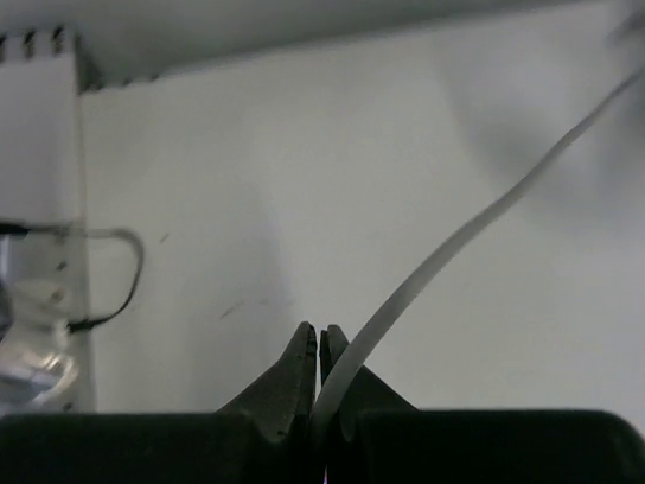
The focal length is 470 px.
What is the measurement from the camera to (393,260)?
1.331 ft

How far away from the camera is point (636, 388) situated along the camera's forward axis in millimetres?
364

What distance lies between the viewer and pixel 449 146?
0.449 metres

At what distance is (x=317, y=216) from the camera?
16.59 inches

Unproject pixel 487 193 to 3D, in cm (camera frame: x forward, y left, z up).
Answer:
(43.0, -15.2, 4.4)

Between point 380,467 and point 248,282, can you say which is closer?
point 380,467

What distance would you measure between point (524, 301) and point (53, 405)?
0.386 m

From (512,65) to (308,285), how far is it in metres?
0.315

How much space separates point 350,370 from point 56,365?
327 millimetres

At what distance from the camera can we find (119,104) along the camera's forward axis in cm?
46.9

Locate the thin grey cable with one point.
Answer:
(451, 246)

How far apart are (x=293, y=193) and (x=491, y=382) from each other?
0.765 ft

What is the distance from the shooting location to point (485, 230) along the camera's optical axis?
416mm

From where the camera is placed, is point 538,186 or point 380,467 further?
point 538,186

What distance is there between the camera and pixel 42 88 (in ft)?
1.535

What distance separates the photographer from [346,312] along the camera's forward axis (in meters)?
0.388

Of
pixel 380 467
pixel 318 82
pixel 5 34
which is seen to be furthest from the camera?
pixel 5 34

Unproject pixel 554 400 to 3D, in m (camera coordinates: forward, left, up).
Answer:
(0.361, -0.183, -0.125)
